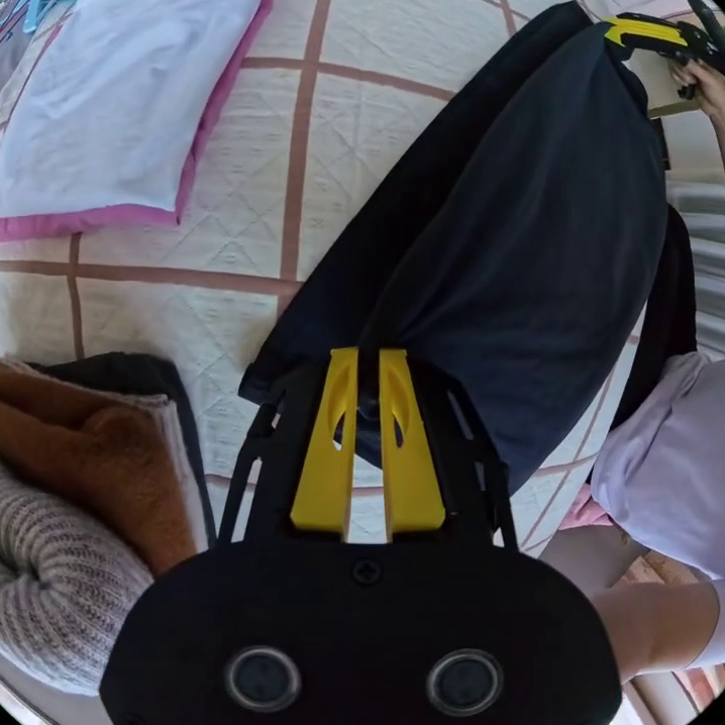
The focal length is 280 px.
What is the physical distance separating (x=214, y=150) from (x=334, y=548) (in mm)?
309

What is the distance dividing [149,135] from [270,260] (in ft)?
0.501

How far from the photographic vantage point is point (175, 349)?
0.248 meters

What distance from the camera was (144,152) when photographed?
135mm

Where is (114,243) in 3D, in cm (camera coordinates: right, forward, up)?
(-25.0, 20.3, 11.9)

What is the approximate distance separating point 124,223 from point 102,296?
0.080 m

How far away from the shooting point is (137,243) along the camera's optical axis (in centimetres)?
21.0

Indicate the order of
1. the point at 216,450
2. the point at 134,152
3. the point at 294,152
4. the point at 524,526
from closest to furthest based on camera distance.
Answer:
the point at 134,152, the point at 294,152, the point at 216,450, the point at 524,526

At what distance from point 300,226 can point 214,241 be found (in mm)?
82

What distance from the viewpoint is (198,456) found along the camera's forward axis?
0.270 m

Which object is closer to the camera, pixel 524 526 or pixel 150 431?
pixel 150 431

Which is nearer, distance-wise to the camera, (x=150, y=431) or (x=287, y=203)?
(x=150, y=431)

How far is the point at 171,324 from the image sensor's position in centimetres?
24.0

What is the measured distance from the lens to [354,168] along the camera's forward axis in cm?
22.7

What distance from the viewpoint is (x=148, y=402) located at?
20.2cm

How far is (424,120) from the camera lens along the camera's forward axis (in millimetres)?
219

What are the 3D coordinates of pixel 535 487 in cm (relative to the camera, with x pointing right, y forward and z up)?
(28.7, 39.5, -20.7)

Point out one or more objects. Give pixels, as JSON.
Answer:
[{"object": "quilted bed", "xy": [372, 12]}, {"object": "black short sleeve shirt", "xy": [514, 265]}]
